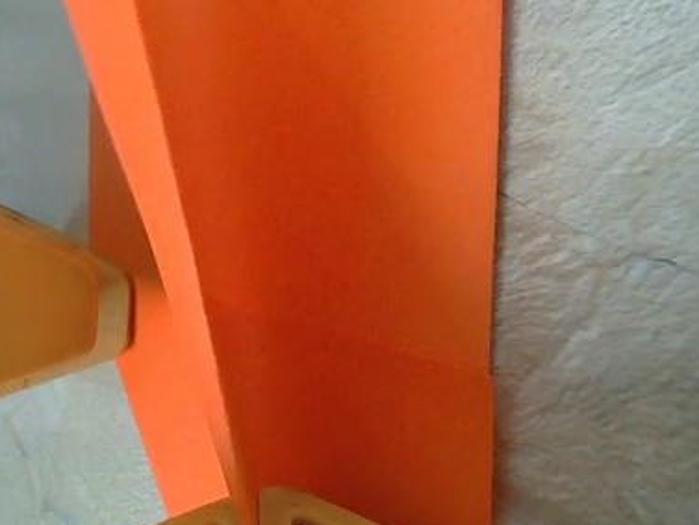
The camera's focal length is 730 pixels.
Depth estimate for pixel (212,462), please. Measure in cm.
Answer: About 11.4 cm.
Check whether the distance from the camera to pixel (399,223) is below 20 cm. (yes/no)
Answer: Yes.
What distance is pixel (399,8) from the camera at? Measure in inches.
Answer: About 3.2 in.
